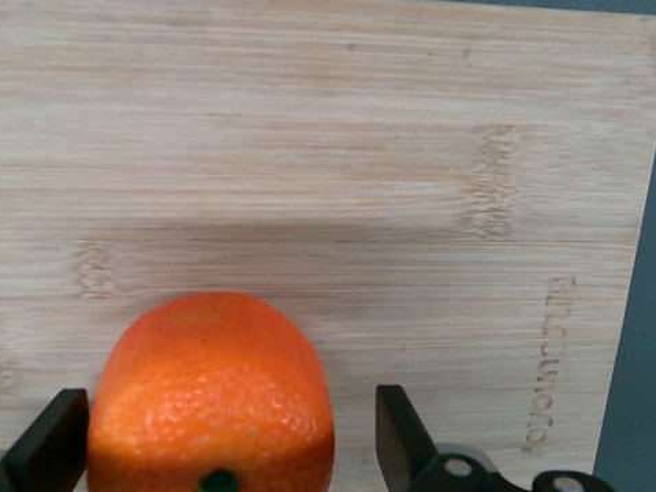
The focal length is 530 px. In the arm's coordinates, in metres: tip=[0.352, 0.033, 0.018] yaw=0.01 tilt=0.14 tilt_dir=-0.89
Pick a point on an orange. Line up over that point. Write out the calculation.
Orange: pixel (211, 433)
Where the gripper would land: (234, 424)
Offset right in the image ≈ -0.005 m
Offset up in the image ≈ 0.026 m
Image right, in the arm's axes = (cos(yaw), sin(yaw)) = (cos(0.01), sin(0.01)) = (1.000, 0.010)
Image up, in the arm's axes = (-sin(yaw), cos(yaw)) = (-0.010, 1.000)
Move = offset right · image right + offset up · image up = -0.005 · (1.000, 0.010) + 0.026 · (-0.010, 1.000) = (-0.005, 0.026) m
Goal = tip + move = (0.352, 0.033) + (-0.005, 0.026) = (0.347, 0.059) m
Distance to move = √((-0.005)² + 0.026²) = 0.026 m
Lined up before the move (within 0.02 m)? 0.026 ≥ 0.02, so no
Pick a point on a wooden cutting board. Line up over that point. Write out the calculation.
Wooden cutting board: pixel (62, 156)
Where the gripper would land: (234, 424)
Offset right in the image ≈ -0.047 m
Offset up in the image ≈ 0.083 m
Image right, in the arm's axes = (cos(yaw), sin(yaw)) = (cos(0.01), sin(0.01)) = (1.000, 0.010)
Image up, in the arm's axes = (-sin(yaw), cos(yaw)) = (-0.010, 1.000)
Move = offset right · image right + offset up · image up = -0.047 · (1.000, 0.010) + 0.083 · (-0.010, 1.000) = (-0.048, 0.083) m
Goal = tip + move = (0.352, 0.033) + (-0.048, 0.083) = (0.304, 0.116) m
Distance to move = √((-0.048)² + 0.083²) = 0.096 m
Lined up before the move (within 0.02 m)? 0.096 ≥ 0.02, so no
